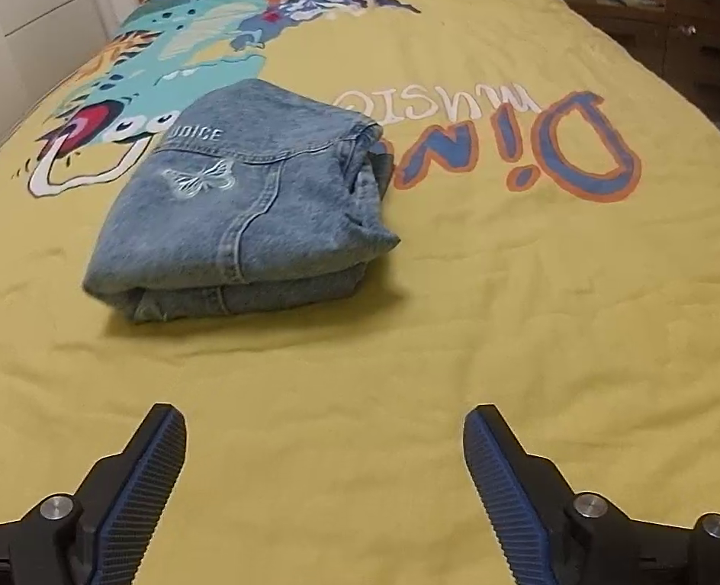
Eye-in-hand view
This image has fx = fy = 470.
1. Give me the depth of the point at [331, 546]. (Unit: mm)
246mm
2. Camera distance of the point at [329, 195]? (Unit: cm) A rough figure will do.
37cm
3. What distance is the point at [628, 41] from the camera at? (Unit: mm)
1320mm
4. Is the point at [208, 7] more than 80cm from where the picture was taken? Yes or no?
Yes
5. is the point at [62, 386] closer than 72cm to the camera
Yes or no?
Yes
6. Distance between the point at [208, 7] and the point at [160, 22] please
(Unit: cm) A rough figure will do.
17cm
